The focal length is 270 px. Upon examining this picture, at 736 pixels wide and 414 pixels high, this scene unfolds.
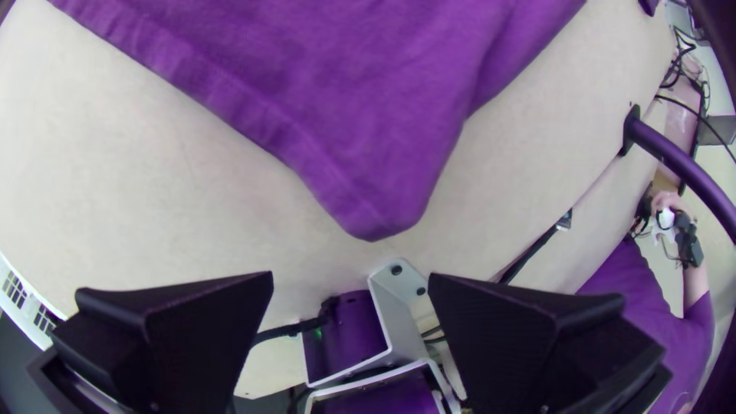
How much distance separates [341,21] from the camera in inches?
3.20

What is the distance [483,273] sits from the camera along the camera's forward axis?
20.9 centimetres

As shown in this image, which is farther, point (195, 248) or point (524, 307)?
point (195, 248)

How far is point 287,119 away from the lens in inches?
3.87

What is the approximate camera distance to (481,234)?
17.5cm

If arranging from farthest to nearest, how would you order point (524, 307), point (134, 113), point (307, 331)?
point (307, 331) → point (134, 113) → point (524, 307)

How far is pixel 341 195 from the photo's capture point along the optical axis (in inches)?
4.29

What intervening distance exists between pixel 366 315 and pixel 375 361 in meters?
0.033

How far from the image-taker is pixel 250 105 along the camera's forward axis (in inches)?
3.63

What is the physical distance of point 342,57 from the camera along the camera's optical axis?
8.9 centimetres

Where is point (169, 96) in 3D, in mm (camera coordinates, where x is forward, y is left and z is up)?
(85, 76, 49)

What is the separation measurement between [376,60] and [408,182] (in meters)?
0.051

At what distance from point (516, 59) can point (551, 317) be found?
0.383ft

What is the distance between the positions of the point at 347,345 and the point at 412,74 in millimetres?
152

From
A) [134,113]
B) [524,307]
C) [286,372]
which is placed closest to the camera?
[524,307]

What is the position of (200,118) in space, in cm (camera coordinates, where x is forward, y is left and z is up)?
(9.5, 6.3, 4.0)

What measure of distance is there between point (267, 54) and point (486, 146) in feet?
0.395

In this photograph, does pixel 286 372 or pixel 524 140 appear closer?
pixel 524 140

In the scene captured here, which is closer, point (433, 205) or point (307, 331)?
point (433, 205)

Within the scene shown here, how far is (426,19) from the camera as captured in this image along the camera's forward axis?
3.26 inches

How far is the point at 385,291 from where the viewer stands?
181mm

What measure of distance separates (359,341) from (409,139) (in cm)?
12.1

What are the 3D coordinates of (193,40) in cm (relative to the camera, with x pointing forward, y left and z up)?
(7.2, 5.9, 6.5)
